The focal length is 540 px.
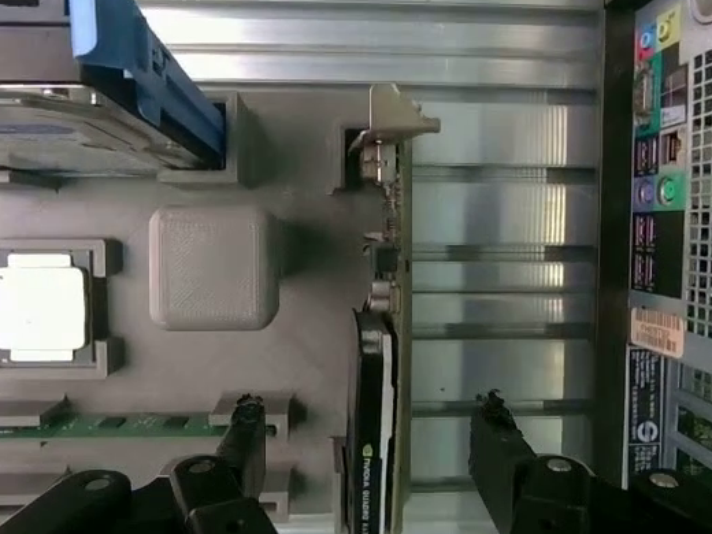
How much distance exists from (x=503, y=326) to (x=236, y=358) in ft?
0.44

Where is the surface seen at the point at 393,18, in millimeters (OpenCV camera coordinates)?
(19, -123, 262)

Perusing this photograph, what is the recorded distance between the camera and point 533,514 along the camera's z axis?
0.284ft

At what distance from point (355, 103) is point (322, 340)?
11.7 centimetres

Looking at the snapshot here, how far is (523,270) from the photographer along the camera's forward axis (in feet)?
0.90

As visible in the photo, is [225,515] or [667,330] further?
[667,330]

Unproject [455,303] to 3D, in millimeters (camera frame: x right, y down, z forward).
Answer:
(50, 18, 274)

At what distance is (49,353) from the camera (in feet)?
0.80

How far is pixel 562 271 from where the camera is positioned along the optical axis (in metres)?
0.28

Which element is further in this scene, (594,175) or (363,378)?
(594,175)

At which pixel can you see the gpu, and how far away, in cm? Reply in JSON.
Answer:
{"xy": [375, 464], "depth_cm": 19.4}

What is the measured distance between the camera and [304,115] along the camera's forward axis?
0.852 feet

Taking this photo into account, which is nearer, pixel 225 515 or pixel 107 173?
pixel 225 515

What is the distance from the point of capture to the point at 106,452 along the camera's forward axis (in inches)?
10.26

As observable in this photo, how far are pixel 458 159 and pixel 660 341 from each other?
12.3 cm

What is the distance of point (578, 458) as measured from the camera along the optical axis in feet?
0.92

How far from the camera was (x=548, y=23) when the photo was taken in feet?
0.87

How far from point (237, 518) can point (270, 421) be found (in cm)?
16.4
